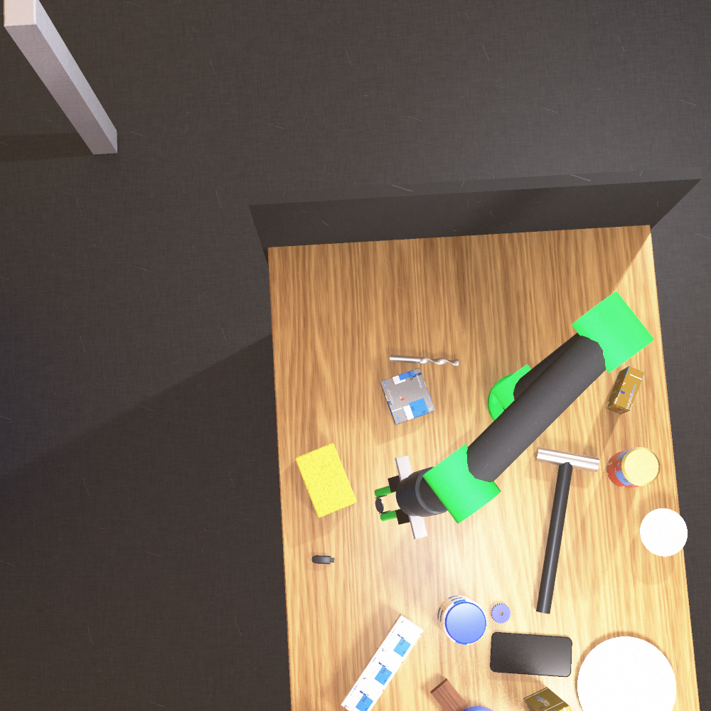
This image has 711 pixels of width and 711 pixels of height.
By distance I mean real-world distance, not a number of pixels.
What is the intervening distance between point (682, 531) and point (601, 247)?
536mm

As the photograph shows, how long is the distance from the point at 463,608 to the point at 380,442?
13.55 inches

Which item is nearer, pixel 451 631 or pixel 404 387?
pixel 451 631

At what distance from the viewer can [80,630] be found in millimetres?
2901

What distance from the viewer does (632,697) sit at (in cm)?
198.3

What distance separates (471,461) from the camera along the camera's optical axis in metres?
1.624

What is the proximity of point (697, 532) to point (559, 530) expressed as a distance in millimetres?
1086

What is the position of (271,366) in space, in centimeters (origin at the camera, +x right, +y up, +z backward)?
(-22.1, -2.9, -300.3)

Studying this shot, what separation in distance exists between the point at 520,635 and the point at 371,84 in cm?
169.2

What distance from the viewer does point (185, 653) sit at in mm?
2893

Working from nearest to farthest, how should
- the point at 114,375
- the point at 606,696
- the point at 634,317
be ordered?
the point at 634,317 → the point at 606,696 → the point at 114,375

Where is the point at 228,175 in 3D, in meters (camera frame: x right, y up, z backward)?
(-0.345, 0.489, -3.081)

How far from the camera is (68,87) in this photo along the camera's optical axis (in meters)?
2.621

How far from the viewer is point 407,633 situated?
196.5cm

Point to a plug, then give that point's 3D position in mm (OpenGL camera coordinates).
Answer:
(322, 559), at (-59, -363, -2012)

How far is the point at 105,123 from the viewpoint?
115.95 inches

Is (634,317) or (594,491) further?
(594,491)

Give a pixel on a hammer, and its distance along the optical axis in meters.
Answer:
(558, 515), 2.008 meters

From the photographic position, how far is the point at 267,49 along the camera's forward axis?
313.4 cm
